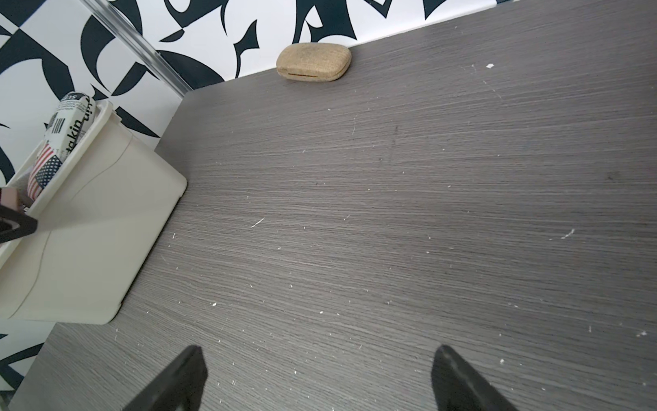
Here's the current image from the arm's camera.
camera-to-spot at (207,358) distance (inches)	13.1
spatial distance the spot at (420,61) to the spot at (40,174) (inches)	21.5
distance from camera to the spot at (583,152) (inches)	10.0
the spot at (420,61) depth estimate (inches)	15.7
